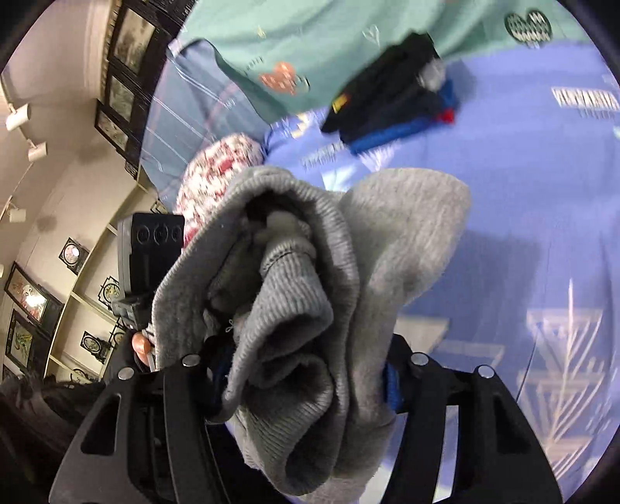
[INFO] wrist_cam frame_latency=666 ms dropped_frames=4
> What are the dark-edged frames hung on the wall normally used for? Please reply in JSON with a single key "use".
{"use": "displaying pictures"}
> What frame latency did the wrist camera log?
666 ms
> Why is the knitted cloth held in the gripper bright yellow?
It isn't yellow; it's grey.
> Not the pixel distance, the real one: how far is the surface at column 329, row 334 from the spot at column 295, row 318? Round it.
0.02 metres.
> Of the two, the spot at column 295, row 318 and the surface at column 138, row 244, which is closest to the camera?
The spot at column 295, row 318.
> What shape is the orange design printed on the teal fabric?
It is shaped like a heart.
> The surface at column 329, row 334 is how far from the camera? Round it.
0.09 metres.
